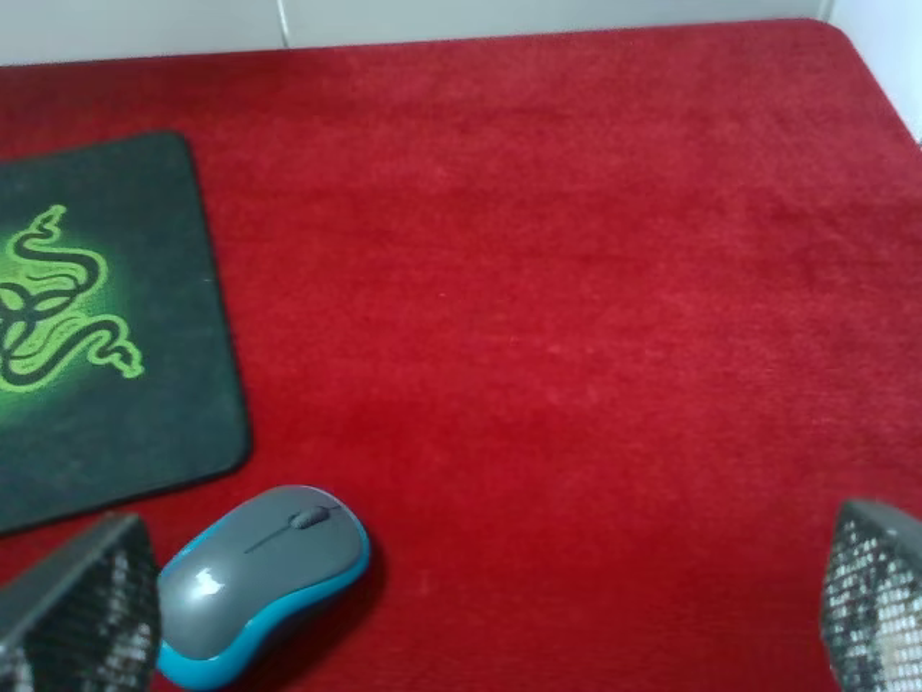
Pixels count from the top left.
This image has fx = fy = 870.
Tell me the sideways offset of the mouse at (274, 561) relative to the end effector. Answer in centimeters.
Left: 7.2 centimeters

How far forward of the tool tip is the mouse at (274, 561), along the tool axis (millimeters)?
195 millimeters

